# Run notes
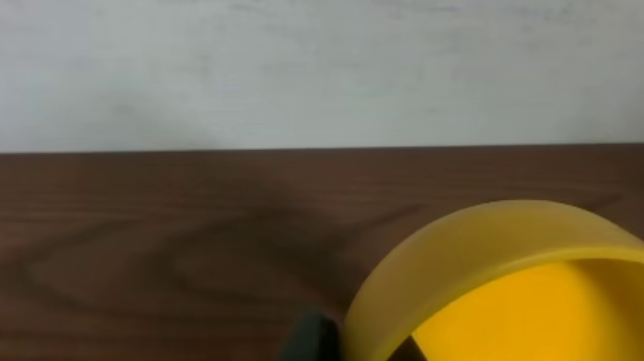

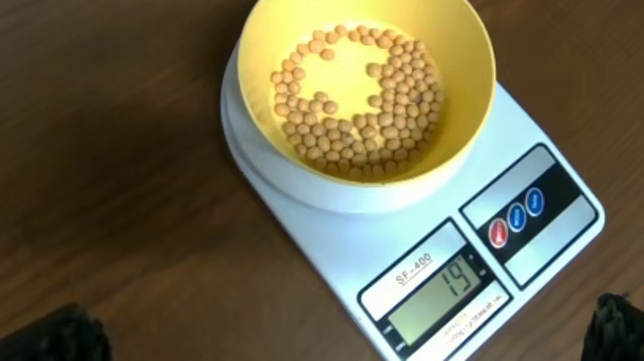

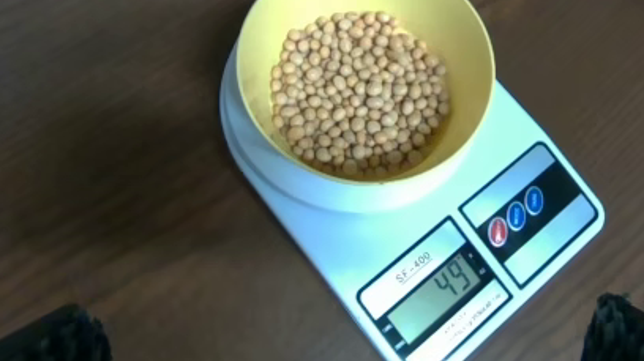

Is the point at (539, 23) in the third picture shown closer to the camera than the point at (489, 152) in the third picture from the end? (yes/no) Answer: yes
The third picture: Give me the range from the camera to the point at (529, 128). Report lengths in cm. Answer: approx. 29.3 centimeters
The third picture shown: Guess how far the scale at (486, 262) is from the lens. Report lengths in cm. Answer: approx. 27.4 centimeters
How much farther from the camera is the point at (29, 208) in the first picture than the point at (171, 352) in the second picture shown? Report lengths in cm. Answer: 7.7 centimeters
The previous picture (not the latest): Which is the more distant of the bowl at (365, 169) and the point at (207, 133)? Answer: the point at (207, 133)
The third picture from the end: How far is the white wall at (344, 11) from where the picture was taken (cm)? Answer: approx. 34.1 centimeters
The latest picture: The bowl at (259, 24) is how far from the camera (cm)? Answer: approx. 24.6 centimeters
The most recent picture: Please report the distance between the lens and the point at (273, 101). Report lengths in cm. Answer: approx. 26.4 centimeters
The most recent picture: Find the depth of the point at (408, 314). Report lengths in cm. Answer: approx. 26.4 centimeters
